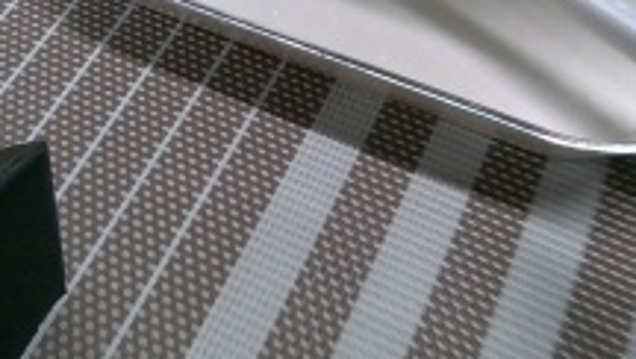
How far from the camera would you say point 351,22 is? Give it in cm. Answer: I'd say 13.7 cm.
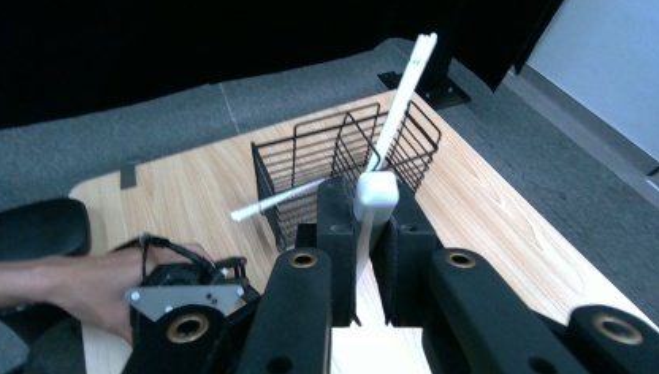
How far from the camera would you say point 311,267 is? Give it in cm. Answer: I'd say 6.8 cm.
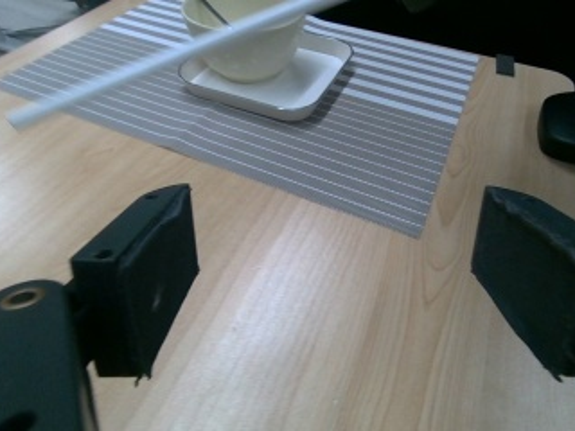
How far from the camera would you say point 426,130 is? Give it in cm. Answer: I'd say 36.0 cm.
